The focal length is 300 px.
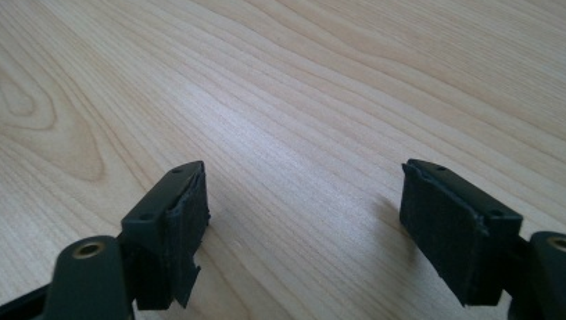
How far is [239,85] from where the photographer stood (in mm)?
137

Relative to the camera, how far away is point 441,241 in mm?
74

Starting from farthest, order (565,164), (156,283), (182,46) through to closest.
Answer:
1. (182,46)
2. (565,164)
3. (156,283)

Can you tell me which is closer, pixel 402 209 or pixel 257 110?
pixel 402 209

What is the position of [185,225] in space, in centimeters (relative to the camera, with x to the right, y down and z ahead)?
(-2.3, 1.5, 7.0)

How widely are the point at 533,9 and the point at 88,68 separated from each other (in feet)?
0.779

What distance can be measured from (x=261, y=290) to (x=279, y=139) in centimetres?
5.7

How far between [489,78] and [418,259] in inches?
3.91

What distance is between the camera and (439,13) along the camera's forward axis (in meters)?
0.167

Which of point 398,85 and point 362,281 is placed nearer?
point 362,281

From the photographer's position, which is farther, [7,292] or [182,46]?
[182,46]

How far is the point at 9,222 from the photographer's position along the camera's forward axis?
0.103m

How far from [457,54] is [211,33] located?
0.408ft

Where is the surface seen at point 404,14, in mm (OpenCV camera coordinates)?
(67, -80, 165)

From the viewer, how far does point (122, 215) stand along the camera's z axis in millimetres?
105

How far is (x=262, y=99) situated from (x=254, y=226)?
0.058 meters

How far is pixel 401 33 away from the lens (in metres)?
0.158

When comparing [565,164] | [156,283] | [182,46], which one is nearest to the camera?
[156,283]

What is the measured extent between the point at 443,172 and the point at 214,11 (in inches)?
5.63

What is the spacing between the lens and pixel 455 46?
0.504ft

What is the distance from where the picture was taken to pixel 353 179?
114 millimetres

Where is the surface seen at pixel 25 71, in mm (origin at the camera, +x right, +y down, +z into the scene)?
(-121, -42, 138)

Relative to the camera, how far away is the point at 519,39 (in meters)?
0.157
